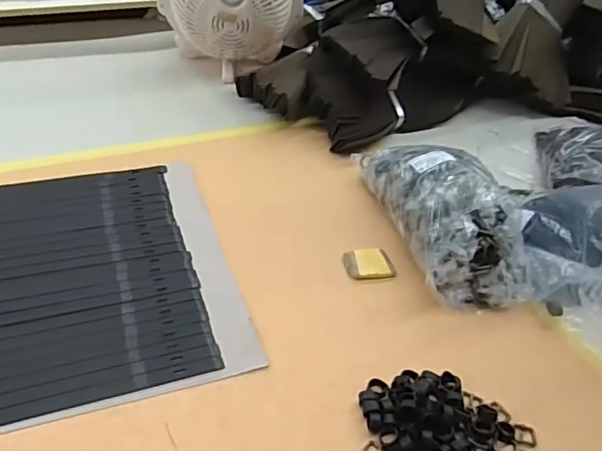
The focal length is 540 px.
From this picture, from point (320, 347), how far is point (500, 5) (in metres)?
0.779

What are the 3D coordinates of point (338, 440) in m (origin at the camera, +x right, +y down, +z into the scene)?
(0.034, 0.193, 0.486)

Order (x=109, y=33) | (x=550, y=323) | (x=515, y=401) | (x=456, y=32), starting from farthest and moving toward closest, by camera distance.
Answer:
(x=109, y=33)
(x=456, y=32)
(x=550, y=323)
(x=515, y=401)

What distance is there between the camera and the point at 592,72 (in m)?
1.033

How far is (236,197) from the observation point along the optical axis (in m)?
0.739

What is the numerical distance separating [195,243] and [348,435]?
29.4cm

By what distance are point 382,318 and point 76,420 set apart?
0.331m

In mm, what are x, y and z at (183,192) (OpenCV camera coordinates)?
(-161, -45, 733)

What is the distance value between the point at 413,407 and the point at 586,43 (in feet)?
2.800

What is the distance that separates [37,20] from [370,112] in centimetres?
73.6

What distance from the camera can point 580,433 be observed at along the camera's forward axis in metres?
0.528

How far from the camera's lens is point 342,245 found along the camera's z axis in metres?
0.685

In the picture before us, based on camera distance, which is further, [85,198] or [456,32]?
[456,32]

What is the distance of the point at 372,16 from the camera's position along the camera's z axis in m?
1.031

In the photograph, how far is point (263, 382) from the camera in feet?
1.718

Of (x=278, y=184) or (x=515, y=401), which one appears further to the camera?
(x=278, y=184)

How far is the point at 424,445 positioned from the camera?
0.473 m

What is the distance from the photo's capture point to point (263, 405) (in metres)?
0.507

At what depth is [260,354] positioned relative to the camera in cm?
54.4

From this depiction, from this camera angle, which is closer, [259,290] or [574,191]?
[259,290]

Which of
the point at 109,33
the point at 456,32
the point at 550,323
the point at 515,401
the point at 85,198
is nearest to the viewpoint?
the point at 515,401

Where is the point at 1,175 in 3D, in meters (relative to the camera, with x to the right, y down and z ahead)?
(-0.415, -0.069, 0.728)

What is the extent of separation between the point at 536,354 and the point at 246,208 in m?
0.389
